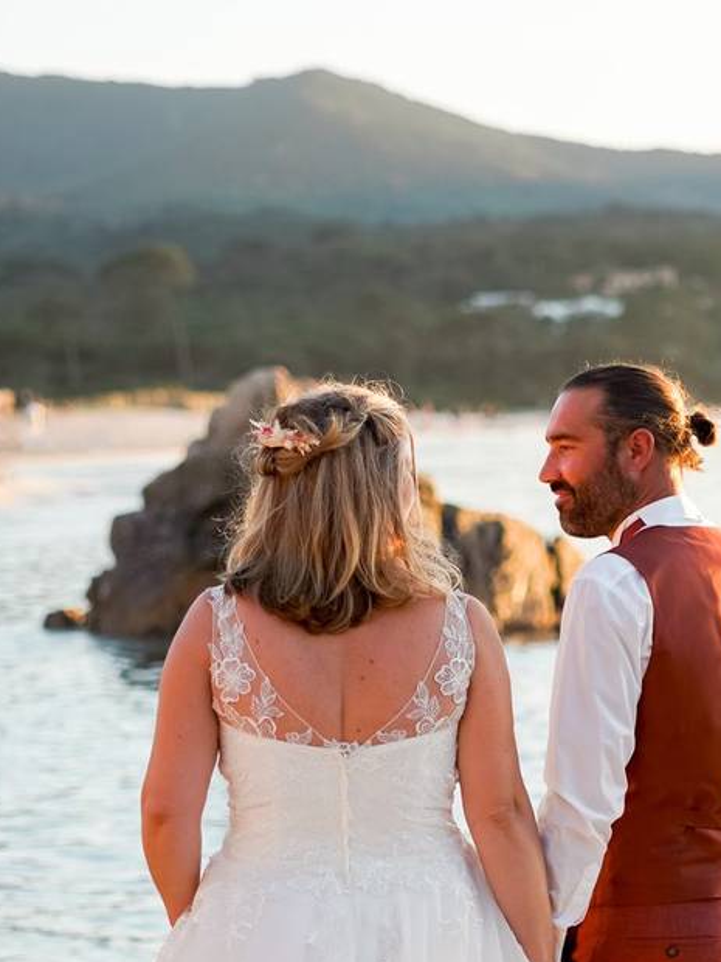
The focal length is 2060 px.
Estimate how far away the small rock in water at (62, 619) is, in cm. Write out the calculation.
Edges: (42, 620), (88, 618)
True size ~ 38.9 cm
Apparent size = sqrt((88 - 42)**2 + (620 - 618)**2) = 46 px
Distance = focal length * true size / apparent size = 2060 * 38.9 / 46 = 1742.0 cm
